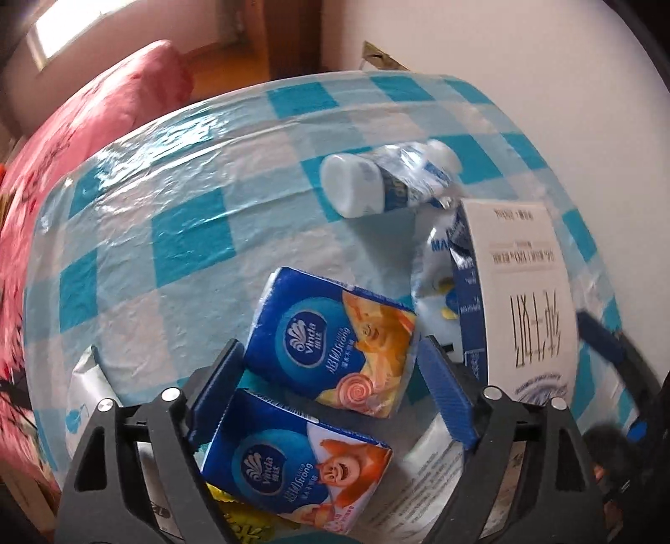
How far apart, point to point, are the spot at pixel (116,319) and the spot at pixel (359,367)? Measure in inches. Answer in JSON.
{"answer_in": 6.3}
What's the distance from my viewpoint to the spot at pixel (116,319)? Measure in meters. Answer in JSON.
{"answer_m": 0.127}
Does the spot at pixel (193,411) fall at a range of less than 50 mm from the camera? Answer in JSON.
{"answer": false}
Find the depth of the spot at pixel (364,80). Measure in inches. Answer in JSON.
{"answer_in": 8.9}
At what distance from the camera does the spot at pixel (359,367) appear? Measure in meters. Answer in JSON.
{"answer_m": 0.111}
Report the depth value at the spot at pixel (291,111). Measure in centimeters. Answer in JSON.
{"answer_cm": 19.7}
